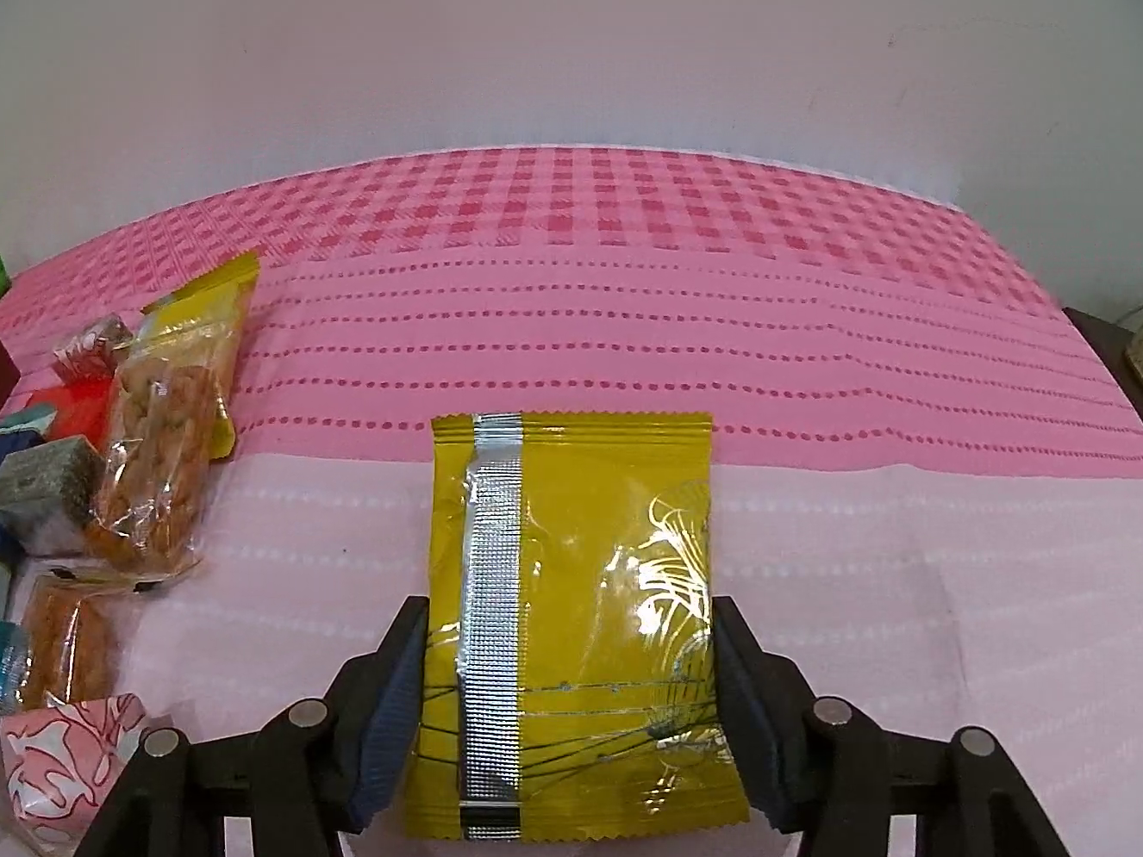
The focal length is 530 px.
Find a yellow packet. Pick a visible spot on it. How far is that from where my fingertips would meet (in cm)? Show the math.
Where the fingertips would meet: pixel (571, 617), depth: about 12.9 cm
Yellow packet: pixel (571, 621), depth: about 10.3 cm
Forward = object depth - fingertip depth = 10.3 - 12.9 = -2.6 cm
Right of the fingertips: about 0.0 cm
Down from the fingertips: about -0.7 cm
Total distance = sqrt(forward^2 + right^2 + down^2) = sqrt((-2.6)^2 + 0.0^2 + (-0.7)^2) = 2.7 cm
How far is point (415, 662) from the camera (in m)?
0.095
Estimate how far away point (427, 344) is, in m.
0.189
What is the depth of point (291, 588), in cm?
12.7
